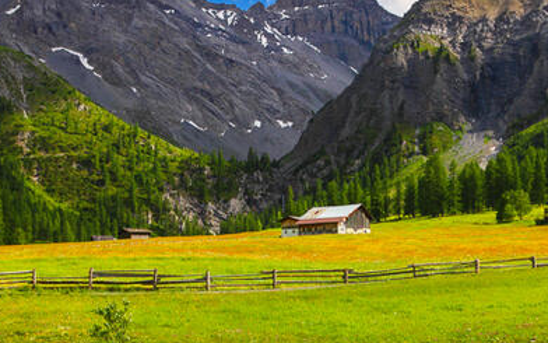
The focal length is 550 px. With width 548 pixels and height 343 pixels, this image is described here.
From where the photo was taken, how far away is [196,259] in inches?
2835

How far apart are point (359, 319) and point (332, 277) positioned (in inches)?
857

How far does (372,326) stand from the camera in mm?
27516

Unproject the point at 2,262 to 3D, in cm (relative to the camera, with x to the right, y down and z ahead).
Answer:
(-3816, 1294, 7465)

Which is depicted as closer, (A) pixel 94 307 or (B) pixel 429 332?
(B) pixel 429 332

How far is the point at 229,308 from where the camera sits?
3457 centimetres

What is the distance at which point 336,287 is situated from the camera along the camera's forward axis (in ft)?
145

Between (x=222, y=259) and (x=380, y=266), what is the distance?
22.1m

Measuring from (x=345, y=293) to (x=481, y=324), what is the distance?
14.5 metres

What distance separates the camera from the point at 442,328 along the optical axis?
26.5 metres

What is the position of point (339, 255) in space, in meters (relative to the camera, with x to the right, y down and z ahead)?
(9.34, 12.41, 78.59)

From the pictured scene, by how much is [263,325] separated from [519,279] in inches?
1002

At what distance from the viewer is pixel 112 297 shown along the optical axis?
139 feet

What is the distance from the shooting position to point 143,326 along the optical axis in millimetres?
29398

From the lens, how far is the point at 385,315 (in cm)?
3065

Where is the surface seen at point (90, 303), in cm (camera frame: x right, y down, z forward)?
(-1376, 993, 3976)

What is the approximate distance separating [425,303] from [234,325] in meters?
13.1

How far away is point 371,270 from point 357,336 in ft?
93.6

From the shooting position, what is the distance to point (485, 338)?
24234 mm
